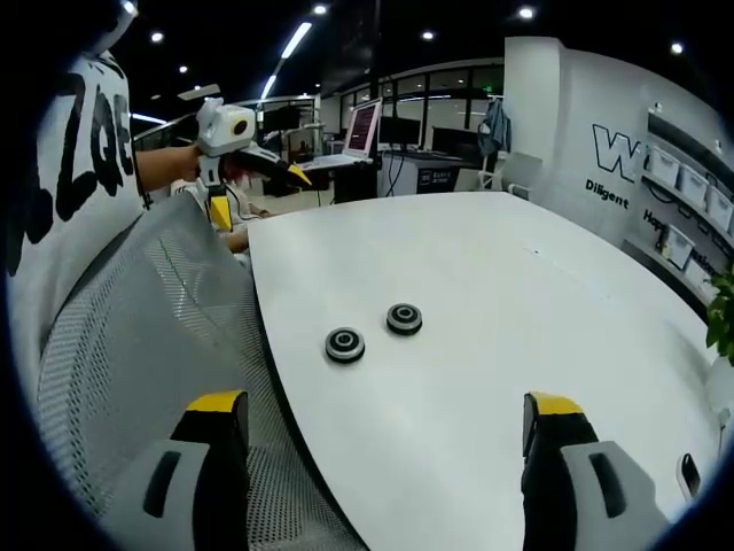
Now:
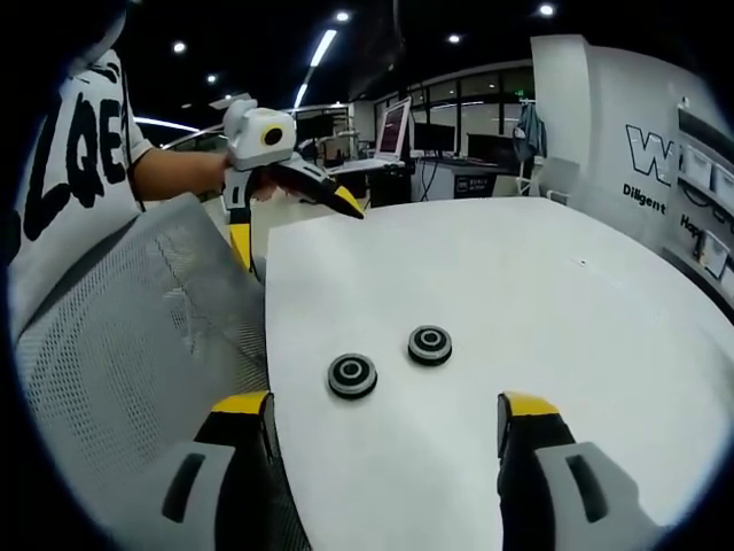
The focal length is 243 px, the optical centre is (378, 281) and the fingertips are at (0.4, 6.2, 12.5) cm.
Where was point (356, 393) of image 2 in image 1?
[349, 358]
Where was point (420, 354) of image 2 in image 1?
[396, 325]
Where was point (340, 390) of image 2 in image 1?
[335, 356]
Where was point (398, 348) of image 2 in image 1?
[378, 320]
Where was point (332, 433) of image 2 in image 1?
[333, 390]
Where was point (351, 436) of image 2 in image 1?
[349, 392]
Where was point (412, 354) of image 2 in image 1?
[390, 325]
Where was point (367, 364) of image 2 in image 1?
[357, 335]
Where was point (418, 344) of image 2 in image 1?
[394, 318]
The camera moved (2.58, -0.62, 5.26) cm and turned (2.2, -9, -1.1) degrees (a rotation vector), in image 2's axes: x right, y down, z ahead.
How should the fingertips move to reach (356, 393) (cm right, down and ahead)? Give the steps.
Match in image 1: (349, 358)
Lens distortion: small
Corrected for the turn = (349, 358) rotated by (-2.2, 9, 1.1) degrees = (386, 368)
Parallax in x = 386 - 356 = 30 px
Pixels from centre = 386 - 378 = 8 px
Depth = (focal length × move right - pixels from centre × move ahead) / parallax = (243 × 2.58 - 8 × 5.26) / 30 = (626.94 - 42.08) / 30 = 584.86 / 30 = 19.5 cm
Right of the camera ≈ -1.9 cm
Down from the camera ≈ 9.7 cm
From the fingertips = (right, down, depth) - fingertips = (-1.9, 9.7, 19.5) - (0.4, 6.2, 12.5) = (-2.3, 3.5, 7.0) cm
If I closed now, would that point be between the fingertips? no
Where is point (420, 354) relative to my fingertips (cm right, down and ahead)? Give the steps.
Match in image 1: (396, 325)
Lens distortion: too large to triangulate
Depth by eye ≈ 21.6 cm
Right of the camera ≈ 3.9 cm
Down from the camera ≈ 6.7 cm
From the fingertips = (right, down, depth) - fingertips = (3.9, 6.7, 21.6) - (0.4, 6.2, 12.5) = (3.5, 0.5, 9.1) cm
If I closed now, would that point be between the fingertips? no
